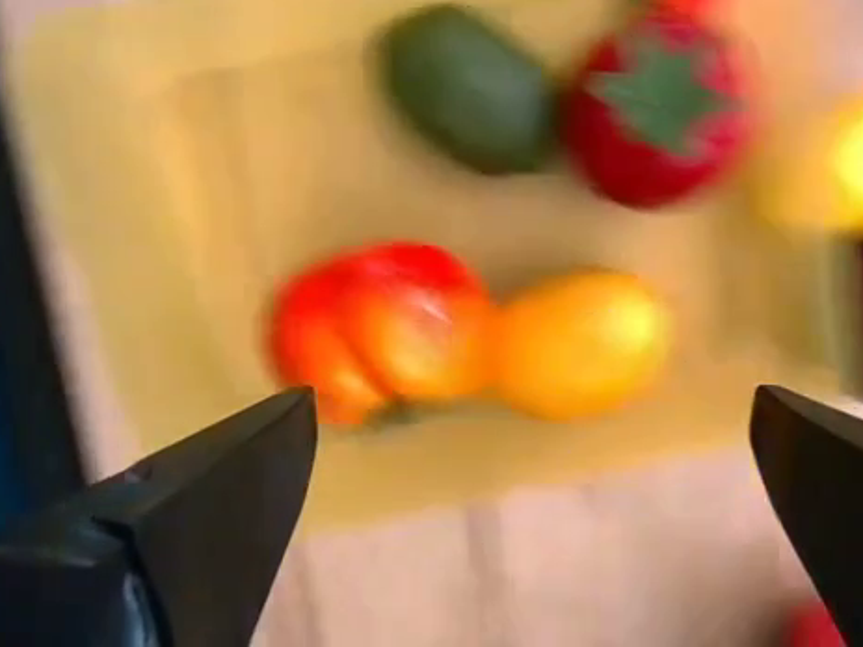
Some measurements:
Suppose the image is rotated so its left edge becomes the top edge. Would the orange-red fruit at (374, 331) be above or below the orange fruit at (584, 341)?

above

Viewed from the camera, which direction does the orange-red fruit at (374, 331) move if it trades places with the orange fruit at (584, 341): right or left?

right

